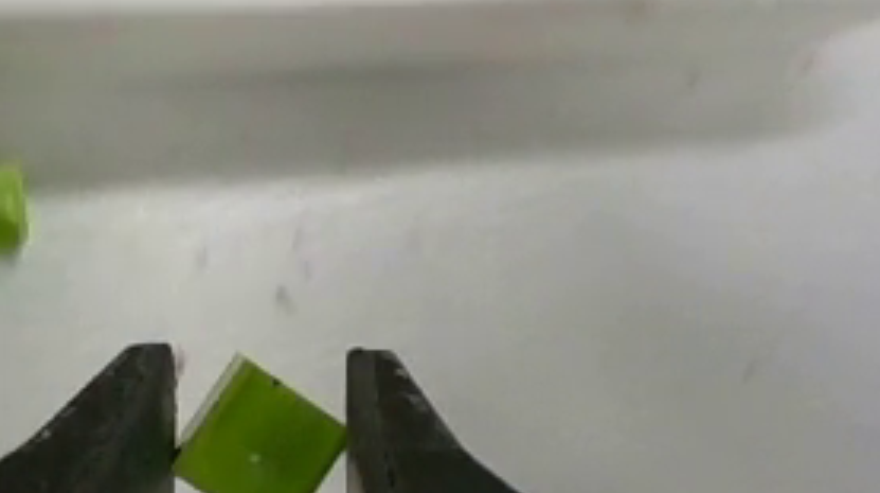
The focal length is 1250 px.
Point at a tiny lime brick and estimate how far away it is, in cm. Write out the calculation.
Pixel: (262, 446)
Endpoints: (201, 410), (315, 486)
Apparent size = sqrt((315 - 201)^2 + (486 - 410)^2) = 137 px
Real size ≈ 1.7 cm
Distance = focal length * real size / apparent size = 1250 * 1.7 / 137 = 15.5 cm
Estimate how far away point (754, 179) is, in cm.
27.2
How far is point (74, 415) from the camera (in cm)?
11.7
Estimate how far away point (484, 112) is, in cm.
25.5
